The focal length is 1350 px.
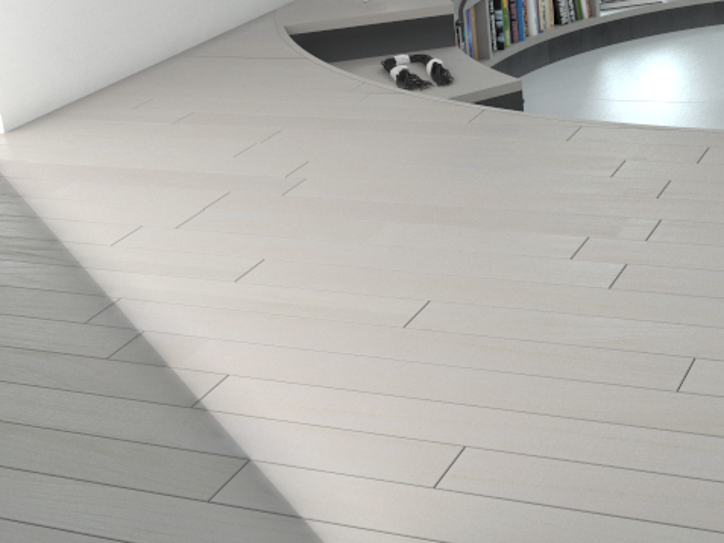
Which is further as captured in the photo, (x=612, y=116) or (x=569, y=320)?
(x=612, y=116)

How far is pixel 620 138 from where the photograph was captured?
360 centimetres

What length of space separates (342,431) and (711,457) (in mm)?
622

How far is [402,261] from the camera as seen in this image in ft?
9.77

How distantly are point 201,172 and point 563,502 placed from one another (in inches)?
77.9

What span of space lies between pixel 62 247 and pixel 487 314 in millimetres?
1167

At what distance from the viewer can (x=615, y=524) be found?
76.8 inches

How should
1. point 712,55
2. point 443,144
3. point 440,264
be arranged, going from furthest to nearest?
point 712,55 → point 443,144 → point 440,264

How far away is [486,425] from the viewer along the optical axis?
7.43ft

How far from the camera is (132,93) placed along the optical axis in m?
4.64

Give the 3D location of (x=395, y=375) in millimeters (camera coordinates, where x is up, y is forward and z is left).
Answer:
(-191, 2476, -62)

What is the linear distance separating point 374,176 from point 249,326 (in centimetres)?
90

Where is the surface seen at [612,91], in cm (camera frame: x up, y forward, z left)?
(88, 650, -122)

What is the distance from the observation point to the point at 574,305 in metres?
2.66

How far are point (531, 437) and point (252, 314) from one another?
80cm

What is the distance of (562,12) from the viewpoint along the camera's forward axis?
7121mm

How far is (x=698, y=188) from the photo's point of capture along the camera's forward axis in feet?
10.4

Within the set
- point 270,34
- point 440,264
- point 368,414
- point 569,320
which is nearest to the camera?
point 368,414

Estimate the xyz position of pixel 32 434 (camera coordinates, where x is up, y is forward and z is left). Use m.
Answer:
(-0.29, 2.43, 0.58)

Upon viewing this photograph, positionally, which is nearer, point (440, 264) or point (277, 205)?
point (440, 264)

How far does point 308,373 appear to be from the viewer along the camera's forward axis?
8.28ft

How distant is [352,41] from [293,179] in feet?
6.50

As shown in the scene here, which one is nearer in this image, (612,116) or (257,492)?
(257,492)
